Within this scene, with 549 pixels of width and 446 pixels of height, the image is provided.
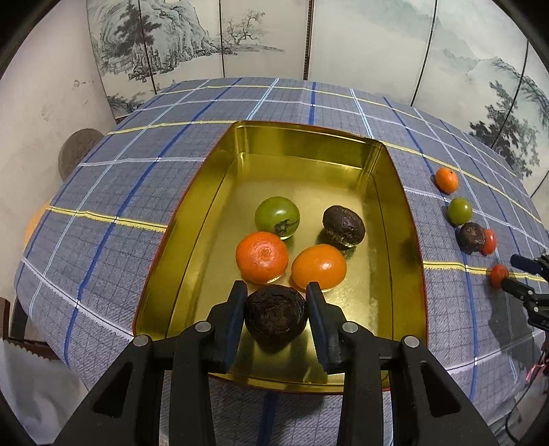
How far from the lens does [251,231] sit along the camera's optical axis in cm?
18.7

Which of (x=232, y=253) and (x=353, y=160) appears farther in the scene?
(x=353, y=160)

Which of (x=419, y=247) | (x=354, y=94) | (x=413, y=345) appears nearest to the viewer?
(x=413, y=345)

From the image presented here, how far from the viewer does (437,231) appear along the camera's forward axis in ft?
0.63

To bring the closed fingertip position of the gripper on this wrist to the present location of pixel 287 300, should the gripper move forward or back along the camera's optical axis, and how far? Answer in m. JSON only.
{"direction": "back", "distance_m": 0.025}

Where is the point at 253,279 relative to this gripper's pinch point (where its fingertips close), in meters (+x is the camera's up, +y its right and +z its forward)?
(0.002, -0.015, 0.014)

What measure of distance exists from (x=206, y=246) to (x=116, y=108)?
1.72 metres

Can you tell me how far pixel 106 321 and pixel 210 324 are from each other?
0.467 feet

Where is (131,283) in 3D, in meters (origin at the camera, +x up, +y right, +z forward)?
(-0.046, -0.131, 0.155)

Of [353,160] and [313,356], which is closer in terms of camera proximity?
[313,356]

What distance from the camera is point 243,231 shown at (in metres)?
0.19

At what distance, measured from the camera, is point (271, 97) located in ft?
1.24

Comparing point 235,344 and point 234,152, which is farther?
point 234,152

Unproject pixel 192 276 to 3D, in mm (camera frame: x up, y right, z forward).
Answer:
(-36, -67, 159)

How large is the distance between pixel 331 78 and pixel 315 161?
0.74 m

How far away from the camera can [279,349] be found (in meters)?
0.13

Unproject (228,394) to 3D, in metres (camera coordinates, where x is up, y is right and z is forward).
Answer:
(-0.113, -0.033, 0.112)

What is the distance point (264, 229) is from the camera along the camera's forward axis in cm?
16.2

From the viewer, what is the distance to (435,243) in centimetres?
18.5

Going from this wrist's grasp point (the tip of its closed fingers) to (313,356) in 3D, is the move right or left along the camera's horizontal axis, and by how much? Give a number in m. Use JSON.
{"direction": "right", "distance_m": 0.028}

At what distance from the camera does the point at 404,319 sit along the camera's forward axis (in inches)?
4.83

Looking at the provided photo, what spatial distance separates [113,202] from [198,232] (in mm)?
149

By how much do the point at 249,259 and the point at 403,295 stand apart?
0.389ft

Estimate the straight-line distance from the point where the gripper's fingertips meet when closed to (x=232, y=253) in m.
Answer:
0.06

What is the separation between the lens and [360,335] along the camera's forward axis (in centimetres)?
7.0

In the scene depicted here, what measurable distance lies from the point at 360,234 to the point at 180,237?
14.0 cm

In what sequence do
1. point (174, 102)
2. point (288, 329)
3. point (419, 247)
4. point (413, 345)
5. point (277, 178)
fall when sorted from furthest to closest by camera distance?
1. point (174, 102)
2. point (277, 178)
3. point (419, 247)
4. point (288, 329)
5. point (413, 345)
